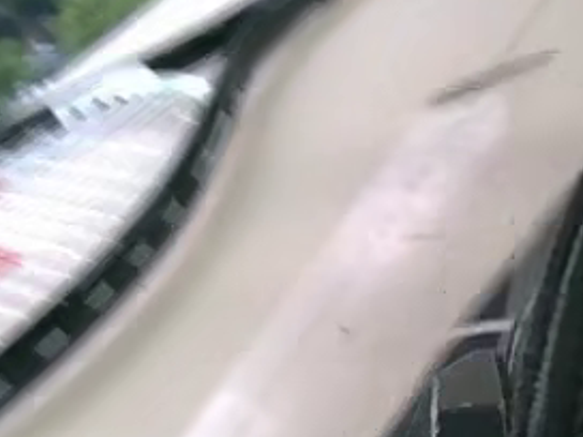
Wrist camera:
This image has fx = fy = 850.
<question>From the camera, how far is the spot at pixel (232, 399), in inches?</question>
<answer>10.4 inches</answer>
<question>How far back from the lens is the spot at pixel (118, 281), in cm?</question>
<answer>32.9 centimetres</answer>
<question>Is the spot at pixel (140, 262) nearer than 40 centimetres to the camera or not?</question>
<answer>Yes</answer>
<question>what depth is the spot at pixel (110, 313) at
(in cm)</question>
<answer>32.8 centimetres</answer>
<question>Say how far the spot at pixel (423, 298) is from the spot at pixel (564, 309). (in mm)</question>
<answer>207 millimetres</answer>
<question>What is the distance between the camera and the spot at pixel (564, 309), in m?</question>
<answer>0.060 metres</answer>
